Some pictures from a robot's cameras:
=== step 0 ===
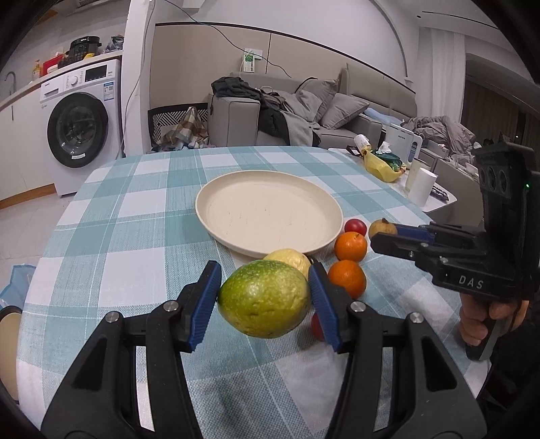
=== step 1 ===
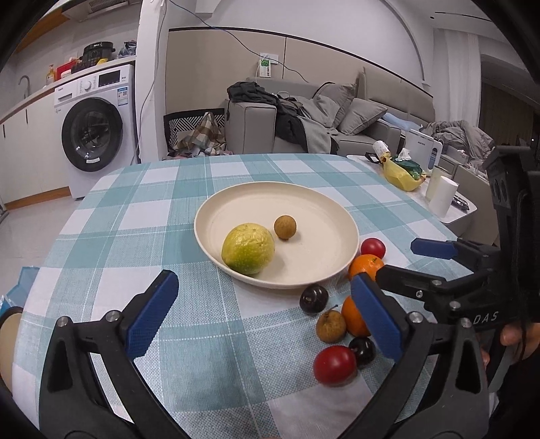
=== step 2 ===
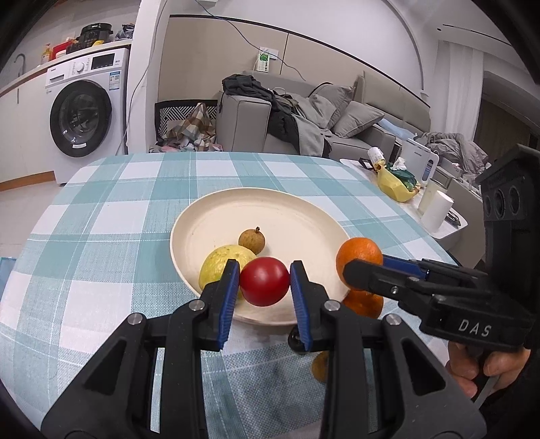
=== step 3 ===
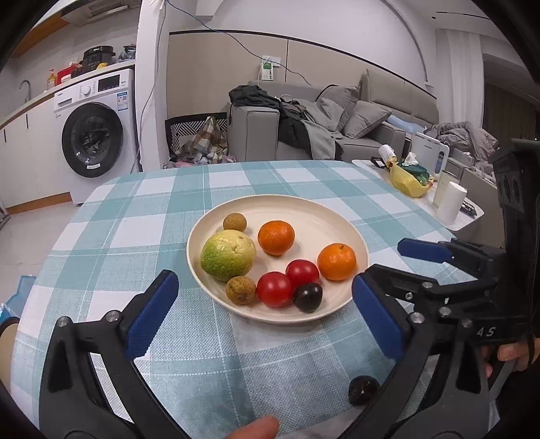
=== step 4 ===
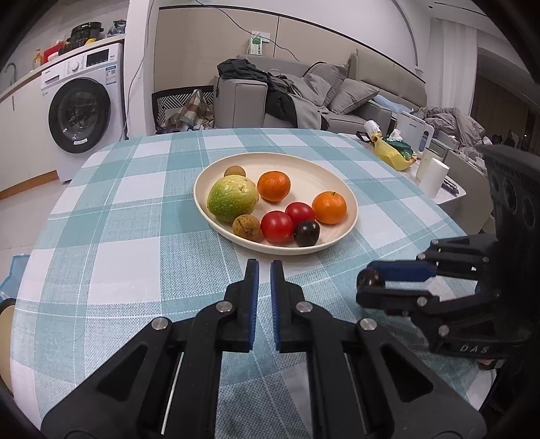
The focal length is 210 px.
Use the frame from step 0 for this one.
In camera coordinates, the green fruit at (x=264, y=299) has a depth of 9.5 cm.
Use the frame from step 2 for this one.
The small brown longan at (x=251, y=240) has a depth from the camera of 20.2 cm.
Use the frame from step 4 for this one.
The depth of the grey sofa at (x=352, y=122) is 128.6 cm.
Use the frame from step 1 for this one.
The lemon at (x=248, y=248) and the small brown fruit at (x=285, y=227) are 7.5 cm apart.
